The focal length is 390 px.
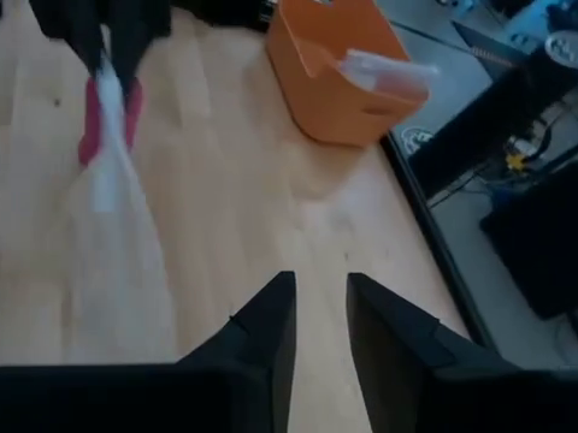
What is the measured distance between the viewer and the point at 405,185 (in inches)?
24.40

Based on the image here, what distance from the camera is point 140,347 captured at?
0.322 m

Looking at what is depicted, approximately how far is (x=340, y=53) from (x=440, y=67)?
2.885 m

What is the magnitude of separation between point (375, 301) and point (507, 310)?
2.182 metres

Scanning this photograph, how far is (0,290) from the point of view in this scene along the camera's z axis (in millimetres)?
295

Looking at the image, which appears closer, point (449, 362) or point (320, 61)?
point (449, 362)

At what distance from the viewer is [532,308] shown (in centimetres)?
204.8

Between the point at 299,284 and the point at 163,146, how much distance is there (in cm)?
21.9

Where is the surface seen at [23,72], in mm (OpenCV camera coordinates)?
(-282, -152, 408)

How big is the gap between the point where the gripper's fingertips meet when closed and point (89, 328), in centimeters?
27.3

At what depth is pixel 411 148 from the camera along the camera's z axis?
2295 millimetres

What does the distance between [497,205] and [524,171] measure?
0.283 m

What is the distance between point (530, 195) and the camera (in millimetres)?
1968

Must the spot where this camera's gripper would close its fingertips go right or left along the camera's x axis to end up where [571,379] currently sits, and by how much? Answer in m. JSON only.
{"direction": "right", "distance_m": 0.016}

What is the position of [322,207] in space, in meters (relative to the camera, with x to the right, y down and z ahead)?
(0.043, -0.012, 0.514)

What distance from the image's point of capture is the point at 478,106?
1.005 metres

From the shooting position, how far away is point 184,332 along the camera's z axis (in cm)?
34.5

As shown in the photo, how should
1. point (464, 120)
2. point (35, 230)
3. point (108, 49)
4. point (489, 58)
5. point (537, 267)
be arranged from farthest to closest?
1. point (489, 58)
2. point (537, 267)
3. point (464, 120)
4. point (35, 230)
5. point (108, 49)

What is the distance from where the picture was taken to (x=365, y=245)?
0.515 m

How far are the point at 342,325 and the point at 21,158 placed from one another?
36.1cm

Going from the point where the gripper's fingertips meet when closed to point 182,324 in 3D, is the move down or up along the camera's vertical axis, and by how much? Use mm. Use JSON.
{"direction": "down", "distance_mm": 77}

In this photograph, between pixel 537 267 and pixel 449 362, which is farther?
pixel 537 267

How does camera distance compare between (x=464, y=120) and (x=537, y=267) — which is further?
(x=537, y=267)

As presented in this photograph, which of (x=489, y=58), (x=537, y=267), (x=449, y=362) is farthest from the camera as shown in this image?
(x=489, y=58)

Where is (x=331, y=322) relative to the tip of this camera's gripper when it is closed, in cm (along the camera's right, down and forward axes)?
(3.7, 9.7, 31.5)

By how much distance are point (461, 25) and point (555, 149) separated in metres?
2.095

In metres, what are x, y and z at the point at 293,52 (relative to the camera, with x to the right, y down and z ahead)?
(0.006, -0.235, 0.559)
